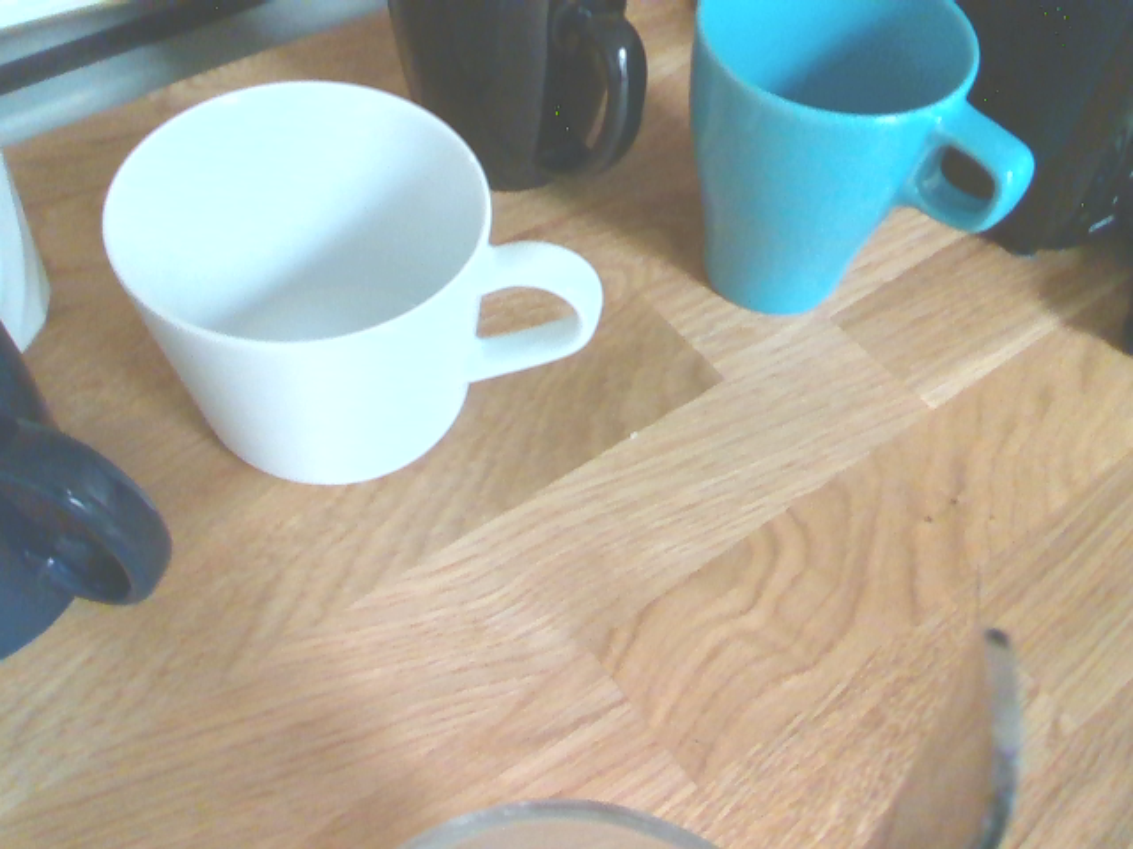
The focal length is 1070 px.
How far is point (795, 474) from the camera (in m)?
0.346
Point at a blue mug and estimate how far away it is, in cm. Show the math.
Pixel: (836, 154)
Edges: (696, 157), (1031, 157)
Size in the image = 1031 - 696 = 335 px
Physical size ~ 9.7 cm
Distance = focal length * physical size / size in the image = 1070 * 9.7 / 335 = 31.0 cm
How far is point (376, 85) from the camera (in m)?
0.441
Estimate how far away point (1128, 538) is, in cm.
34.2
